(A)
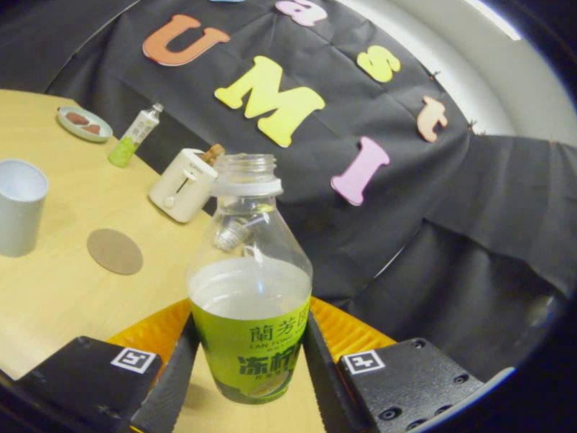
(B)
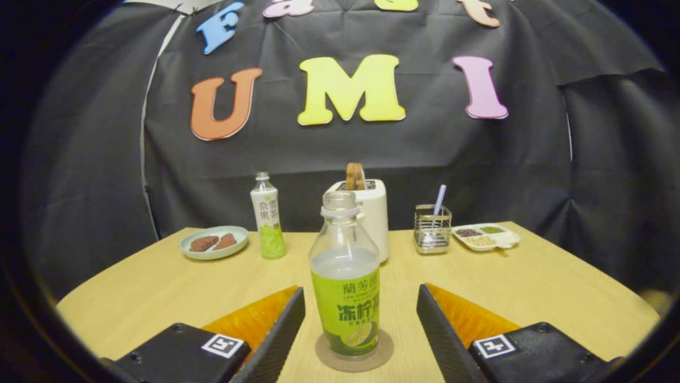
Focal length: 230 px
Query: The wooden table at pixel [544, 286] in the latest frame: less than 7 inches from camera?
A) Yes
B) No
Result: B
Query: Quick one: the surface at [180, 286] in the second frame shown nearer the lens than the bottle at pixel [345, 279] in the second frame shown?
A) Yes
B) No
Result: B
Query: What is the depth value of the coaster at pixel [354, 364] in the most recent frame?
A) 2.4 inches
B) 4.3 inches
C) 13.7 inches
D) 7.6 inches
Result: D
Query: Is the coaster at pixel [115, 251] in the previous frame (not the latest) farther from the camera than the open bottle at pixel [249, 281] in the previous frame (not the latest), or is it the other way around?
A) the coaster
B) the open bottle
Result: A
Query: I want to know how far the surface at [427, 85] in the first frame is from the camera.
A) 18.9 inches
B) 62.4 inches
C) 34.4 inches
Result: C
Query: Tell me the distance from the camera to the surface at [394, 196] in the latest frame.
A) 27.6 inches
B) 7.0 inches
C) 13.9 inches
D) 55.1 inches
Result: A
